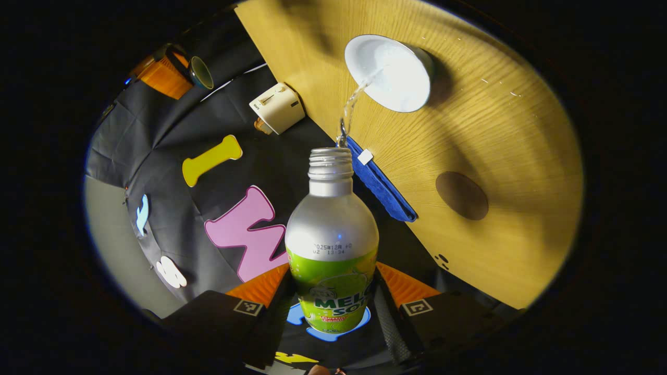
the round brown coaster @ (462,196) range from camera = 0.20 m
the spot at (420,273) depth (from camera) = 0.52 m
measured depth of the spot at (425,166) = 0.24 m
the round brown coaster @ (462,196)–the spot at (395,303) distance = 0.22 m
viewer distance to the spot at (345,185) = 0.10 m
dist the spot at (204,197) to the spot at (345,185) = 0.71 m
